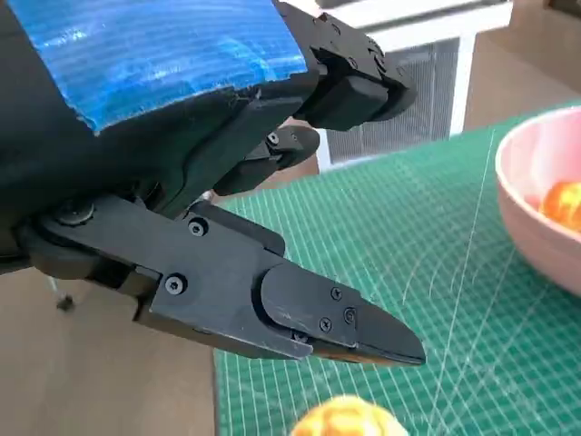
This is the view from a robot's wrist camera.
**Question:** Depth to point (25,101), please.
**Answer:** The camera is 5.0 centimetres from point (25,101).

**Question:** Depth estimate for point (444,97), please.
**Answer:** Point (444,97) sits about 108.7 centimetres away.

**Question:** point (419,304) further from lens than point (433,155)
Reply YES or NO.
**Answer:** NO

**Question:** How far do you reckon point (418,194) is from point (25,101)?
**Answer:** I'd say 41.2 centimetres.

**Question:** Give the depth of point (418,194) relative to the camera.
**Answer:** 41.6 centimetres, roughly.

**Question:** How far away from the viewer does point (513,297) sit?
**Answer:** It's about 29.8 centimetres away.

